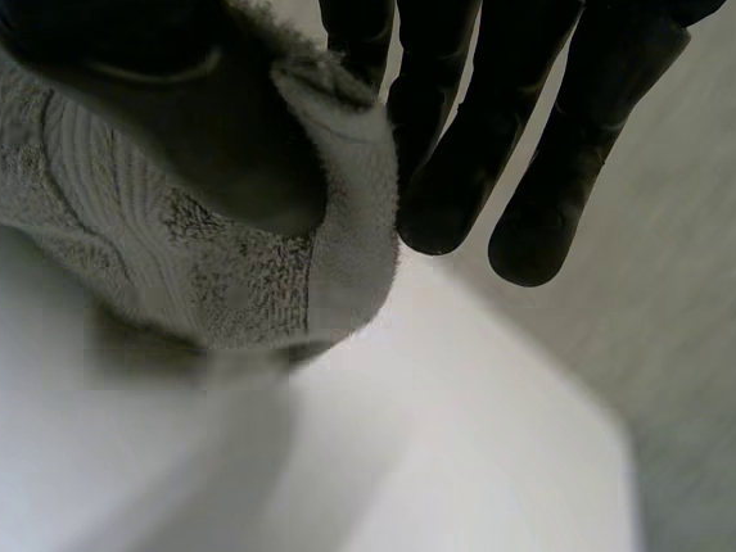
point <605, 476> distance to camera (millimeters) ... 557
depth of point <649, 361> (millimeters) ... 645
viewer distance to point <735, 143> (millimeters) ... 558
